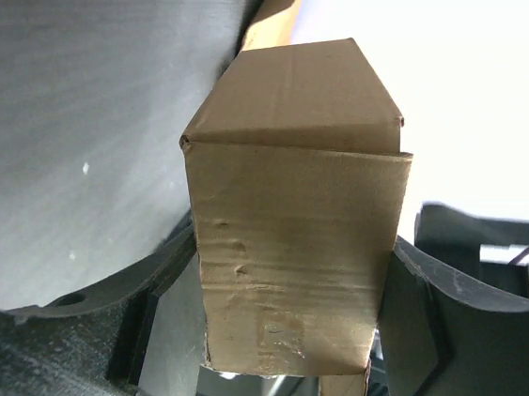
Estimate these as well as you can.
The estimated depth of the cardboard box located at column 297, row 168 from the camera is 9.9 centimeters.
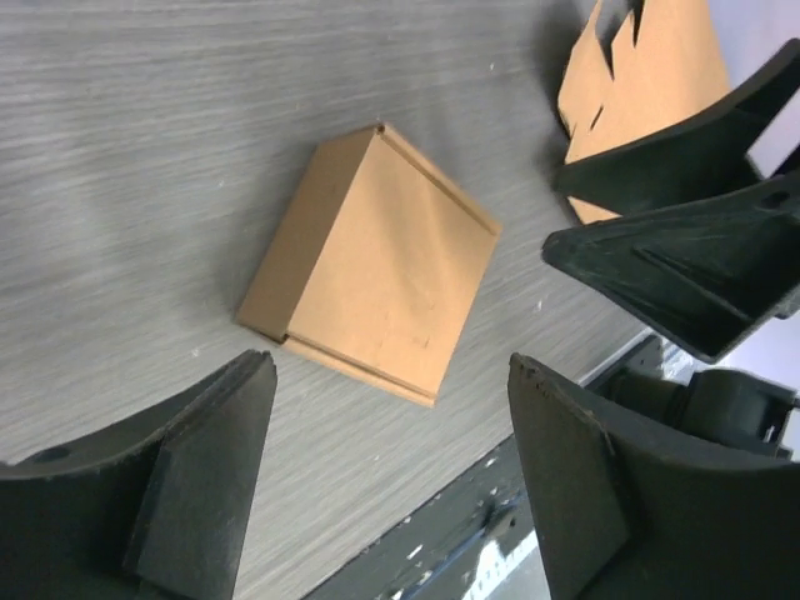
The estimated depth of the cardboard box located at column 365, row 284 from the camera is 23.3 centimeters.
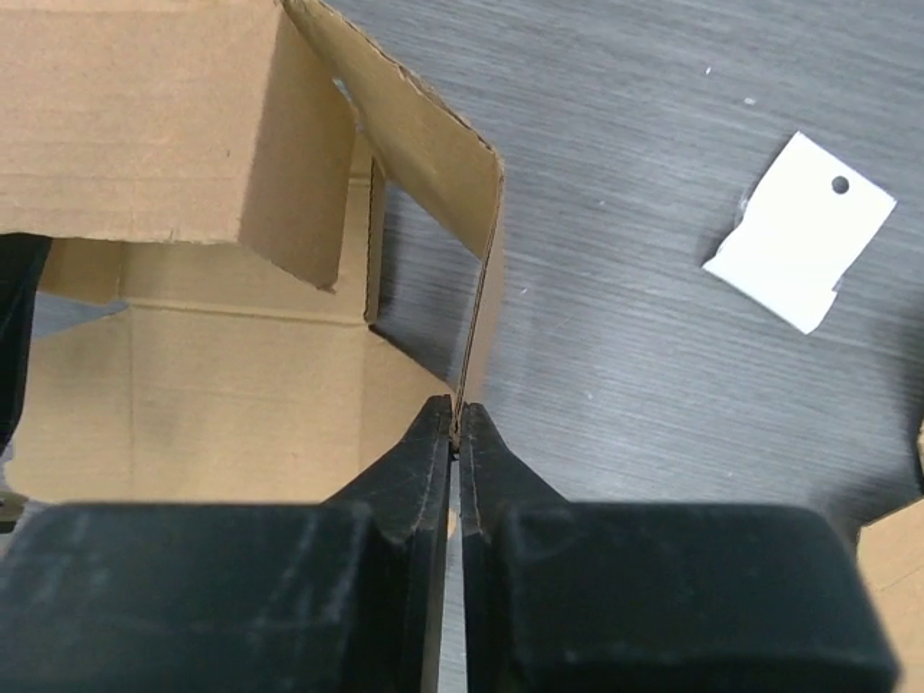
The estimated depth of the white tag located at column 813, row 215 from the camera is 23.4 centimeters.
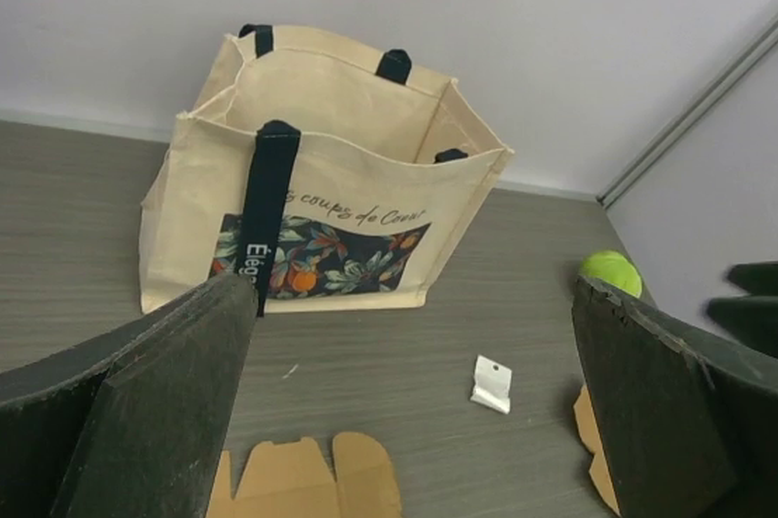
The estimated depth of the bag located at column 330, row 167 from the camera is 49.0 centimeters.
